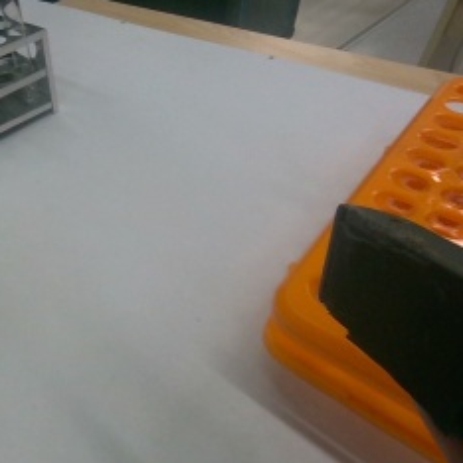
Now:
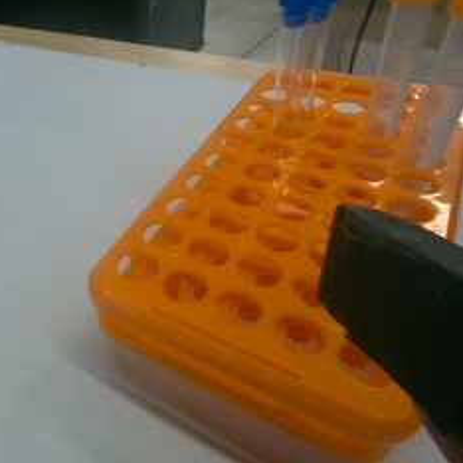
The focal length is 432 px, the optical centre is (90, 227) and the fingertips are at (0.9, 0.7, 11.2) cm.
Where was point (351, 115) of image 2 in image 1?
out of view
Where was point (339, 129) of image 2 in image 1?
out of view
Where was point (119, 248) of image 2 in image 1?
[309, 264]
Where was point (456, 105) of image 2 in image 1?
out of view
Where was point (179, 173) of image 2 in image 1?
[359, 187]
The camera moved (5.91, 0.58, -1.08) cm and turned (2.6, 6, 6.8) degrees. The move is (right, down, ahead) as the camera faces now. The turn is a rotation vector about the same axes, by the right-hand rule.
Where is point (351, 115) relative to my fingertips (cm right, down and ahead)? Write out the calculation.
Same point in image 1: out of view, so can't triangulate
Depth by eye ~ 25.7 cm
Right of the camera ~ 15.7 cm
Down from the camera ~ -6.7 cm
From the fingertips = (right, down, depth) - fingertips = (15.7, -6.7, 25.7) - (0.9, 0.7, 11.2) = (14.8, -7.4, 14.5) cm
Would closing now pinch that exact spot? no
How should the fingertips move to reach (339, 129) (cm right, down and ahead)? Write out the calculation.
Same point in image 1: out of view, so can't triangulate
Depth by eye ~ 25.6 cm
Right of the camera = (x - centre x) * depth / focal length = (339 - 90) * 25.6 / 432 = 14.8 cm
Down from the camera = (y - centre y) * depth / focal length = (129 - 227) * 25.6 / 432 = -5.8 cm
From the fingertips = (right, down, depth) - fingertips = (14.8, -5.8, 25.6) - (0.9, 0.7, 11.2) = (13.9, -6.5, 14.4) cm
Would closing now pinch that exact spot? no
